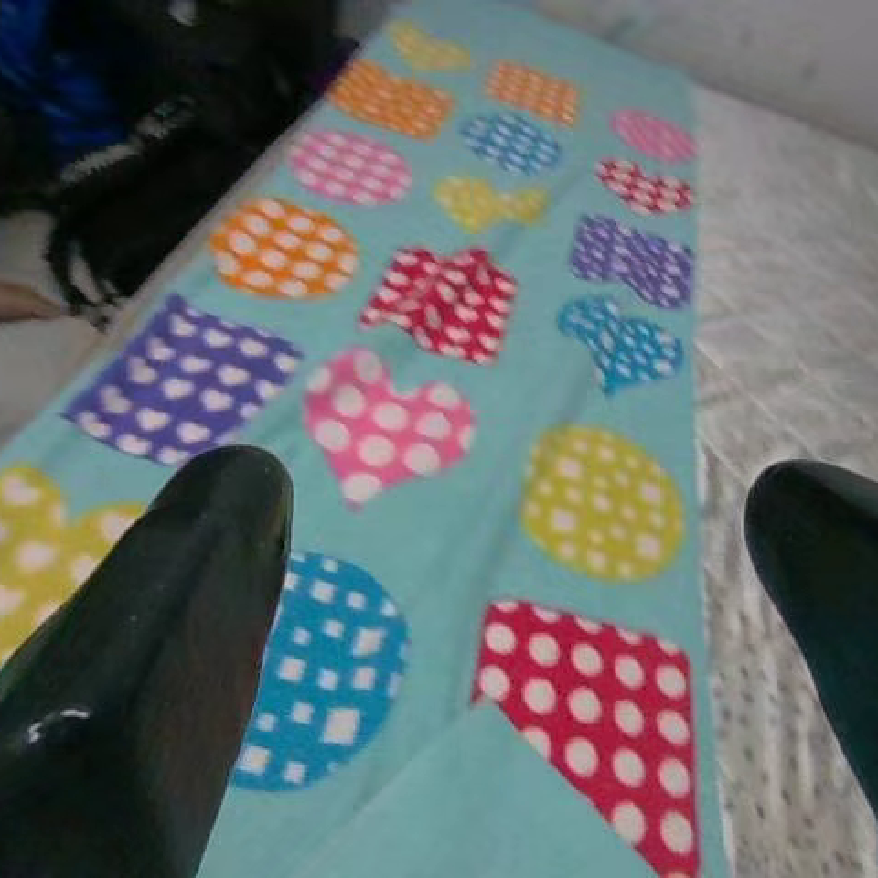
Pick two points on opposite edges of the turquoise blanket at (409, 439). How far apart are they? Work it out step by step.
True size: about 33.4 cm
Opposite edges: (15, 439), (694, 439)
Apparent size = 694 - 15 = 679 px
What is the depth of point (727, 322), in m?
0.527
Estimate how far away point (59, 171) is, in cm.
80.0
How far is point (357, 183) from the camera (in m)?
0.507
